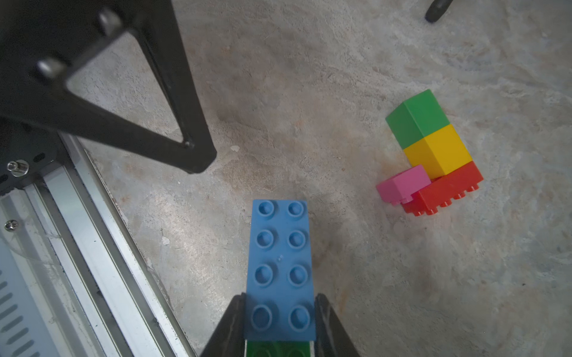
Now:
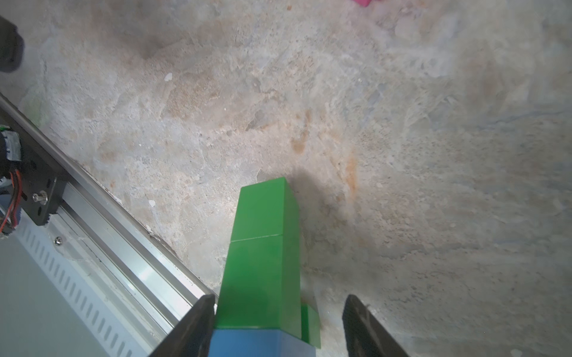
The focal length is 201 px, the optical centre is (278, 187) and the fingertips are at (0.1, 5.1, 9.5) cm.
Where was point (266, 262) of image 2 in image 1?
out of view
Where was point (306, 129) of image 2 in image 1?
[325, 254]
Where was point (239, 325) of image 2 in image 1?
out of view
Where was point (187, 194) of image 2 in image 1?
[208, 251]
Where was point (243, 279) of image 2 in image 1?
out of view
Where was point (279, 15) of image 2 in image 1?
[336, 169]
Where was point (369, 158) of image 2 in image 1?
[357, 294]
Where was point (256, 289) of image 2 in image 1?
out of view
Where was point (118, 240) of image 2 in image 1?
[102, 257]
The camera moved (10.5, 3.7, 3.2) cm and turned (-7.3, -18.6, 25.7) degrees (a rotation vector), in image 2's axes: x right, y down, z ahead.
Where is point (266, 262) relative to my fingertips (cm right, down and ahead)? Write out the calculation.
Same point in image 1: out of view, so can't triangulate
Estimated depth ≈ 9.9 cm
Right of the camera ≈ -0.6 cm
Down from the camera ≈ 3.5 cm
Offset = (right, down, depth) - fingertips = (-0.6, 3.5, 9.9) - (0.1, 5.1, 9.5) = (-0.7, -1.6, 0.4) cm
Would closing now pinch that exact spot? maybe
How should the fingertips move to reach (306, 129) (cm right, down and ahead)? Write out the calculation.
Same point in image 1: (325, 254)
Lens distortion: small
With the camera's turn undone = (325, 254) rotated by (7.3, 18.6, -25.7) degrees = (421, 190)
Shift in x = 421 - 306 = 115 px
Pixels from centre = 421 - 278 = 143 px
Depth = (focal length · move right - pixels from centre · move ahead) / shift = (201 · 10.5 - 143 · 3.2) / 115 = (2110.5 - 457.6) / 115 = 1652.9 / 115 = 14.4 cm
Right of the camera ≈ 2.0 cm
Down from the camera ≈ -3.8 cm
Offset = (right, down, depth) - fingertips = (2.0, -3.8, 14.4) - (0.1, 5.1, 9.5) = (1.9, -8.9, 4.9) cm
Would closing now pinch that exact spot? no
